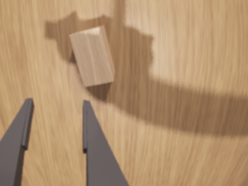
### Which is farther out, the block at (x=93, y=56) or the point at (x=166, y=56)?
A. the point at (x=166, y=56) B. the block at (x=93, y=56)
A

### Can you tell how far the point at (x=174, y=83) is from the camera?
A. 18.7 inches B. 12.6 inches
B

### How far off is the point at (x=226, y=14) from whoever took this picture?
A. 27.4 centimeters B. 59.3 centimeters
A

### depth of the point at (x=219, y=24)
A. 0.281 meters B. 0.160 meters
A

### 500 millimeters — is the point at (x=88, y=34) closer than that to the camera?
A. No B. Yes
B

